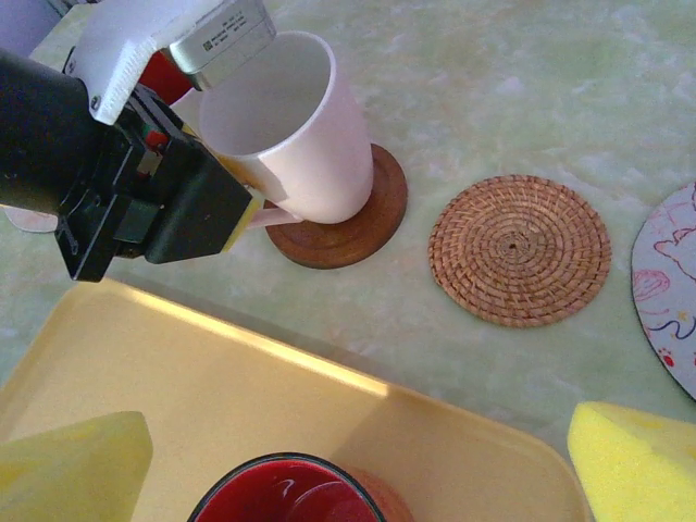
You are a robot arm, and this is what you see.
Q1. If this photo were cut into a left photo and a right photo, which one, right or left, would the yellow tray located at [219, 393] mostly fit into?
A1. left

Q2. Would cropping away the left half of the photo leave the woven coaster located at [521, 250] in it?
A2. yes

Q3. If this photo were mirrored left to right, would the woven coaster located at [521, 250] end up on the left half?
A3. yes

